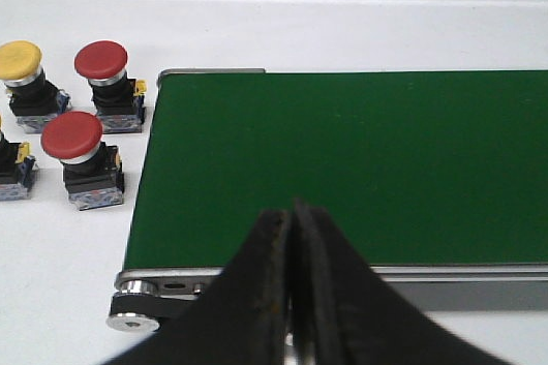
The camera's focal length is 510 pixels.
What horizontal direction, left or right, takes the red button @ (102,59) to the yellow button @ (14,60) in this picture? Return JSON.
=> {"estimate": "left"}
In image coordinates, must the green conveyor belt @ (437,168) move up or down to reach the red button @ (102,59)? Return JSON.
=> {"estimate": "up"}
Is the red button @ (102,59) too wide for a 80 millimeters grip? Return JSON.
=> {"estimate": false}
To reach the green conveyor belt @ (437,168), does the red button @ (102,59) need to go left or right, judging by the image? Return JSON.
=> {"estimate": "right"}
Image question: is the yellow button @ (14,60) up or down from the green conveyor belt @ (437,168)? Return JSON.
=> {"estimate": "up"}
